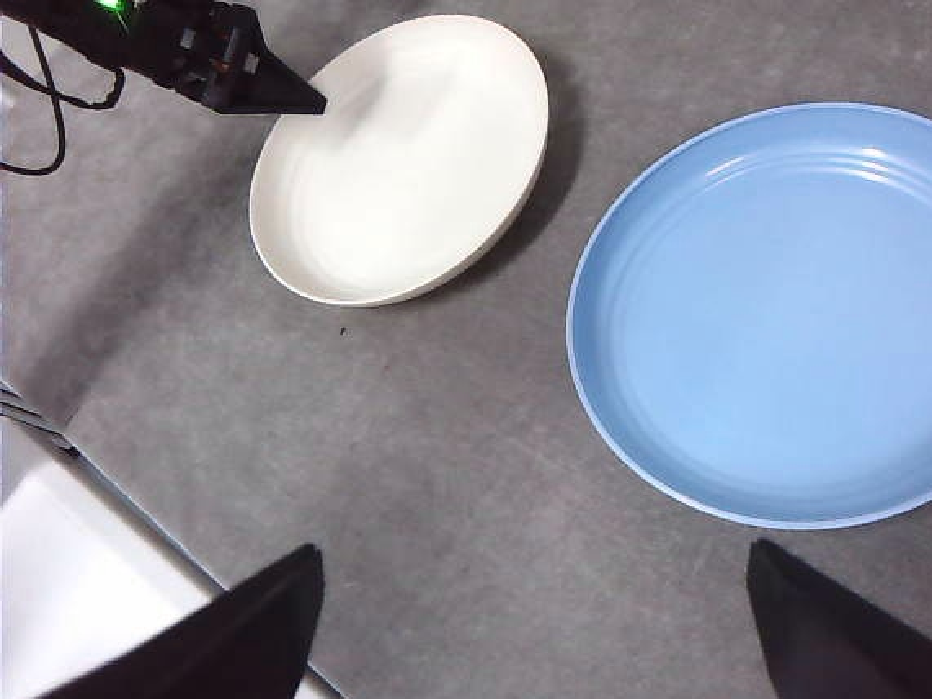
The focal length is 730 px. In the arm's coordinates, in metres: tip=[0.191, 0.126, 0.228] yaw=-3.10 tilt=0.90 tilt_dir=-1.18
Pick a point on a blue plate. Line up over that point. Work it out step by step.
Blue plate: at (812, 312)
Spot straight below the gripper: (740, 676)
Error right in the image ≈ 0.050 m
Error up in the image ≈ 0.151 m
Image right, in the arm's axes = (cos(yaw), sin(yaw)) = (cos(-3.10), sin(-3.10)) = (-0.999, -0.042)
Image up, in the arm's axes = (-sin(yaw), cos(yaw)) = (0.042, -0.999)
Move = error right × image right + error up × image up = 0.050 × (-0.999, -0.042) + 0.151 × (0.042, -0.999) = (-0.044, -0.153) m
Goal = tip + move = (0.191, 0.126) + (-0.044, -0.153) = (0.147, -0.027) m
Distance to move = √((-0.044)² + (-0.153)²) = 0.159 m
Lined up before moving (within 0.02 m)? 0.159 ≥ 0.02, so no
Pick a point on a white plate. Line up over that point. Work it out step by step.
White plate: at (400, 155)
Spot straight below the gripper: (740, 676)
Error right in the image ≈ -0.168 m
Error up in the image ≈ 0.306 m
Image right, in the arm's axes = (cos(yaw), sin(yaw)) = (cos(-3.10), sin(-3.10)) = (-0.999, -0.042)
Image up, in the arm's axes = (-sin(yaw), cos(yaw)) = (0.042, -0.999)
Move = error right × image right + error up × image up = -0.168 × (-0.999, -0.042) + 0.306 × (0.042, -0.999) = (0.181, -0.299) m
Goal = tip + move = (0.191, 0.126) + (0.181, -0.299) = (0.372, -0.173) m
Distance to move = √(0.181² + (-0.299)²) = 0.350 m
Lined up before moving (within 0.02 m)? 0.350 ≥ 0.02, so no
